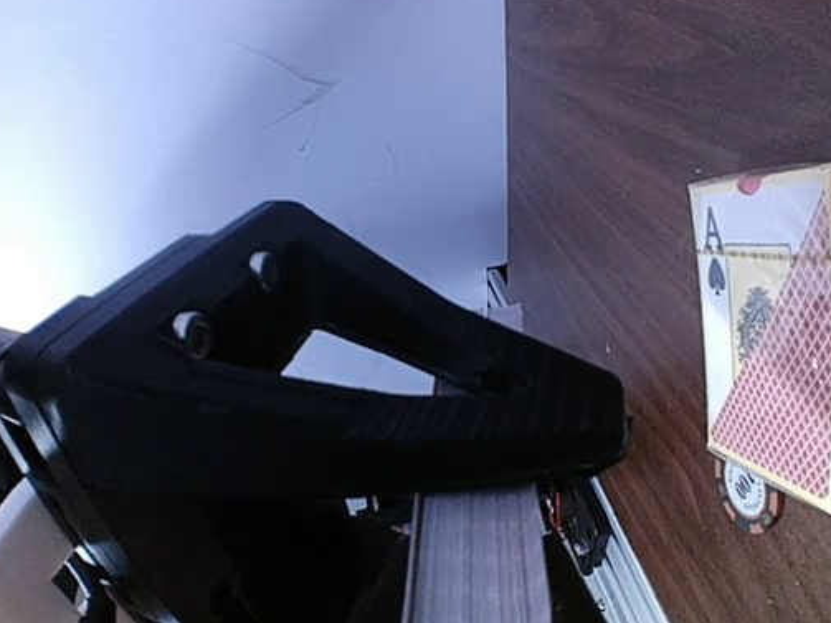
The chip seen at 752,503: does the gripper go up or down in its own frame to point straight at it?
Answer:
Down.
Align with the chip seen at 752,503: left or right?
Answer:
Right.
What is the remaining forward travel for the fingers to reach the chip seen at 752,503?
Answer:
About 6.4 cm.
